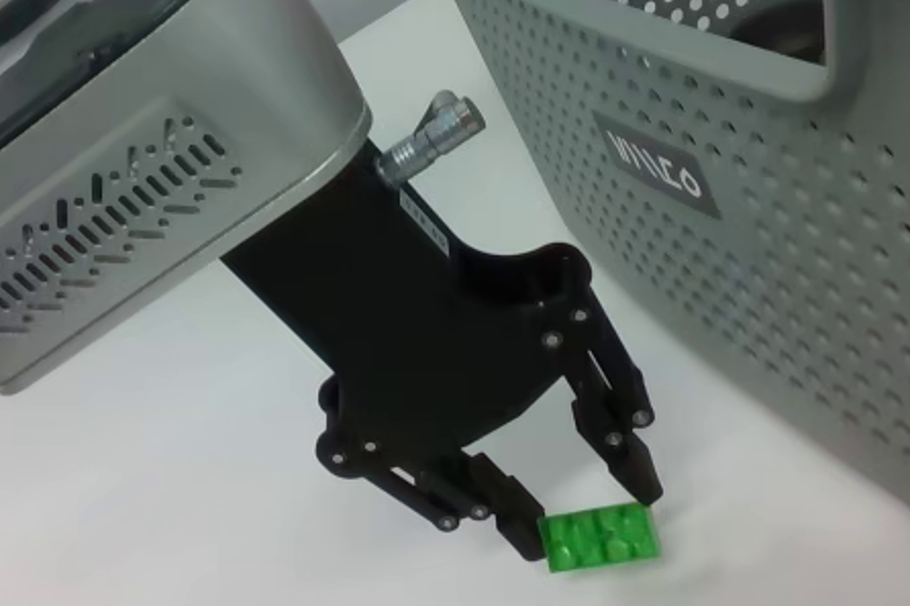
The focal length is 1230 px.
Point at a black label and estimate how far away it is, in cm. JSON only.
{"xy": [668, 168], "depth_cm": 34.5}
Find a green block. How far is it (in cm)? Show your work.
Position in the image: (609, 535)
Opposite edges: (546, 546), (653, 529)
Apparent span = √((653 − 546)² + (546 − 529)²) = 108 px
Real span ≈ 3.2 cm
Depth = focal length × real span ÷ apparent span = 1230 × 3.2 ÷ 108 = 36.4 cm
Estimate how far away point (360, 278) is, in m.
0.283
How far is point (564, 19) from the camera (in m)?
0.330
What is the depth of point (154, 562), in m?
0.475
